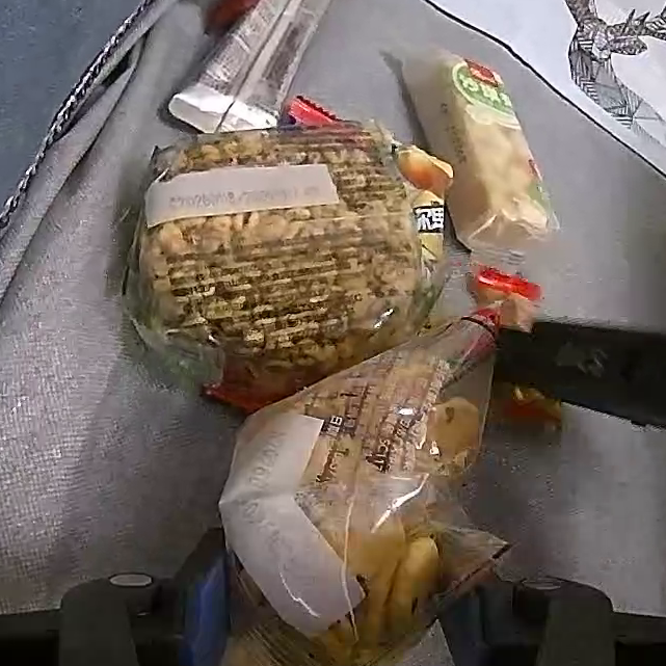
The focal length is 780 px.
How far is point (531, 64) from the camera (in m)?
0.433
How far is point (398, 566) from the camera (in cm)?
12.3
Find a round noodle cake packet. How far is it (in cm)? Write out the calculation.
Location: (280, 248)
Opposite edges: (129, 297), (415, 229)
Span in pixels = √((415 - 129)² + (297 - 229)²) = 294 px
Real span ≈ 8.1 cm
Depth = focal length × real span / span in pixels = 780 × 8.1 / 294 = 21.5 cm
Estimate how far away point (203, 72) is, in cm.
27.4
